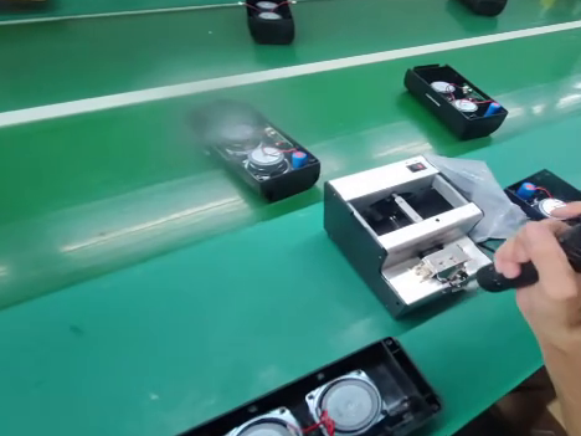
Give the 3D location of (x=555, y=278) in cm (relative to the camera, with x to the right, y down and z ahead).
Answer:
(16.7, 5.3, 21.7)

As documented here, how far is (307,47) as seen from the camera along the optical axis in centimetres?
96.6

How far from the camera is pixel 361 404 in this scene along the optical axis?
1.180 feet

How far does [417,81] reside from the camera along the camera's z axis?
0.703 m

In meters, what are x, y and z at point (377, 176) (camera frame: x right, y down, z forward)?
(0.093, -0.059, 0.412)

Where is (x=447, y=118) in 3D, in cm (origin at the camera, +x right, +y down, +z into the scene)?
(28.2, -24.4, 66.1)

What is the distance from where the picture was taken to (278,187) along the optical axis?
579mm

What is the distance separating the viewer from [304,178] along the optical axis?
1.918 ft

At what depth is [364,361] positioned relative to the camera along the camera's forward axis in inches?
16.09

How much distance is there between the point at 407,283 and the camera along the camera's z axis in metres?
0.400

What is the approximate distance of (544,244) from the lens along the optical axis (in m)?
0.220

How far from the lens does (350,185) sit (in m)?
0.408
